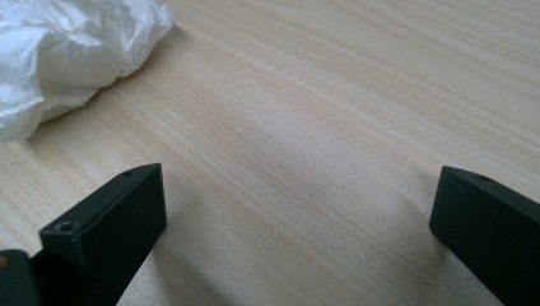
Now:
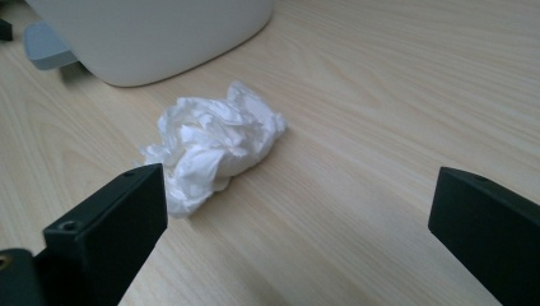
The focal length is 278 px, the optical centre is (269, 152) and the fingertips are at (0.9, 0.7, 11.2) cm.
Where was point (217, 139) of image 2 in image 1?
[40, 14]
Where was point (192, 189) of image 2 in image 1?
[4, 92]
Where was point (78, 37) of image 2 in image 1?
out of view
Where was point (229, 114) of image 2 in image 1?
out of view
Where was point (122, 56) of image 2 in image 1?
out of view
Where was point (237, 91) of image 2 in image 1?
out of view
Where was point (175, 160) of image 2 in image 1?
out of view
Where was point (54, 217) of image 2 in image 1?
out of view
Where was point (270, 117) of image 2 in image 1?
[148, 6]
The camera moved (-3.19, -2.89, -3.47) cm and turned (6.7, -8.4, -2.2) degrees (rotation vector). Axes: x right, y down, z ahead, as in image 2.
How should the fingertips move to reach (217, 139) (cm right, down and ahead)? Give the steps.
Match in image 1: (40, 14)
Lens distortion: small
With the camera's turn undone = (40, 14) rotated by (-6.7, 8.4, 2.2) degrees = (114, 57)
Shift in x = 114 - 217 = -103 px
Pixels from centre = 114 - 269 = -155 px
Depth = (focal length * move right - pixels from centre * move ahead) / shift = (278 * (-3.19) - (-155) * (-3.47)) / (-103) = (-886.82 - 537.85) / (-103) = -1424.67 / (-103) = 13.8 cm
Right of the camera = (x - centre x) * depth / focal length = (217 - 269) * 13.8 / 278 = -2.6 cm
Down from the camera = (y - centre y) * depth / focal length = (139 - 152) * 13.8 / 278 = -0.6 cm
From the fingertips = (right, down, depth) - fingertips = (-2.6, -0.6, 13.8) - (0.9, 0.7, 11.2) = (-3.5, -1.3, 2.6) cm
Between the fingers? no
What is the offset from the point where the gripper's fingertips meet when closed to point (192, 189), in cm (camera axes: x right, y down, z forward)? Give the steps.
Match in image 1: (4, 92)
Lens distortion: small
With the camera's turn undone = (4, 92) rotated by (-6.7, 8.4, 2.2) degrees = (78, 122)
Shift in x = 78 - 192 = -114 px
Pixels from centre = 78 - 269 = -191 px
Depth = (focal length * move right - pixels from centre * move ahead) / shift = (278 * (-3.19) - (-191) * (-3.47)) / (-114) = (-886.82 - 662.77) / (-114) = -1549.59 / (-114) = 13.6 cm
Right of the camera = (x - centre x) * depth / focal length = (192 - 269) * 13.6 / 278 = -3.8 cm
Down from the camera = (y - centre y) * depth / focal length = (189 - 152) * 13.6 / 278 = 1.8 cm
From the fingertips = (right, down, depth) - fingertips = (-3.8, 1.8, 13.6) - (0.9, 0.7, 11.2) = (-4.7, 1.1, 2.4) cm
Between the fingers? no
